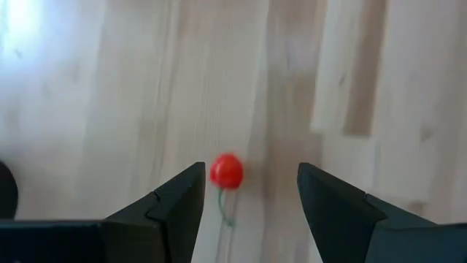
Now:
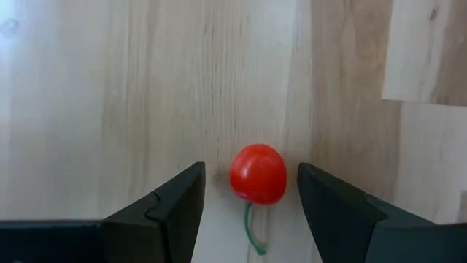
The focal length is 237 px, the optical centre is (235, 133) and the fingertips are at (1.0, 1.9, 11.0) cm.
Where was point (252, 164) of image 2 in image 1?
[222, 165]
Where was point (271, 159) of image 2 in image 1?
[236, 161]
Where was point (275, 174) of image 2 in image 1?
[237, 170]
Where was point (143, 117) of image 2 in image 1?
[163, 132]
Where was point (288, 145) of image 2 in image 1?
[250, 154]
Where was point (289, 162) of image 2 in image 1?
[250, 165]
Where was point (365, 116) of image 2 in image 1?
[300, 139]
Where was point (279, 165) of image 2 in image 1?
[240, 165]
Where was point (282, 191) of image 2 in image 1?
[242, 181]
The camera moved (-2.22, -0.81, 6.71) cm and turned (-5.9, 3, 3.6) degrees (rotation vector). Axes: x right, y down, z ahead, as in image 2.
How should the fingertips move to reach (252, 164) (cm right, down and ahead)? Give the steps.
Same point in image 1: (222, 165)
Lens distortion: small
Without the rotation = (222, 165) rotated by (5.9, -3, -3.6) degrees = (211, 142)
Disparity in x = 211 − 252 = -41 px
Pixels from centre = 211 − 235 = -24 px
Depth = (focal length × move right − pixels from centre × move ahead) / disparity = (237 × (-2.22) − (-24) × 6.71) / (-41) = (-526.14 − (-161.04)) / (-41) = -365.1 / (-41) = 8.9 cm
Right of the camera = (x − centre x) × depth / focal length = (252 − 235) × 8.9 / 237 = 0.6 cm
Down from the camera = (y − centre y) × depth / focal length = (164 − 133) × 8.9 / 237 = 1.2 cm
From the fingertips = (right, down, depth) − fingertips = (0.6, 1.2, 8.9) − (1.0, 1.9, 11.0) = (-0.4, -0.7, -2.1) cm
If I closed now, would that point be between the fingertips? maybe
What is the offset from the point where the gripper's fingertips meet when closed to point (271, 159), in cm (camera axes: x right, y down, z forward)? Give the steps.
Same point in image 1: (236, 161)
Lens distortion: small
Without the rotation = (236, 161) rotated by (5.9, -3, -3.6) degrees = (225, 137)
Disparity in x = 225 − 271 = -46 px
Pixels from centre = 225 − 235 = -10 px
Depth = (focal length × move right − pixels from centre × move ahead) / disparity = (237 × (-2.22) − (-10) × 6.71) / (-46) = (-526.14 − (-67.1)) / (-46) = -459.04 / (-46) = 10.0 cm
Right of the camera = (x − centre x) × depth / focal length = (271 − 235) × 10.0 / 237 = 1.5 cm
Down from the camera = (y − centre y) × depth / focal length = (159 − 133) × 10.0 / 237 = 1.1 cm
From the fingertips = (right, down, depth) − fingertips = (1.5, 1.1, 10.0) − (1.0, 1.9, 11.0) = (0.5, -0.8, -1.0) cm
If I closed now, would that point be between the fingertips? maybe
